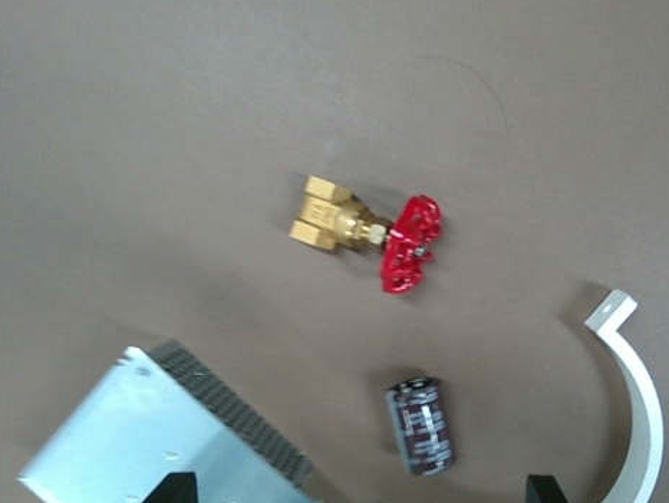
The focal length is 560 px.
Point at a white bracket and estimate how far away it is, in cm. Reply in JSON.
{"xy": [636, 418], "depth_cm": 31.1}
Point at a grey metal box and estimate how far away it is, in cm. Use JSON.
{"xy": [206, 451], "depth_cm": 28.6}
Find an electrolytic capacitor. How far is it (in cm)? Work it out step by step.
Position in the image: (421, 424)
Opposite edges: (410, 380), (430, 474)
Apparent size = √((430 - 410)² + (474 - 380)²) = 96 px
True size ≈ 5.1 cm
Distance from the camera = focal length · true size / apparent size = 560 · 5.1 / 96 = 29.8 cm
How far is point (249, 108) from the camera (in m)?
0.302
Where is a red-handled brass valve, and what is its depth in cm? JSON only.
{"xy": [362, 229], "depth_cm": 28.3}
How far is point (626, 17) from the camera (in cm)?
29.2
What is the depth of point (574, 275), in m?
0.310
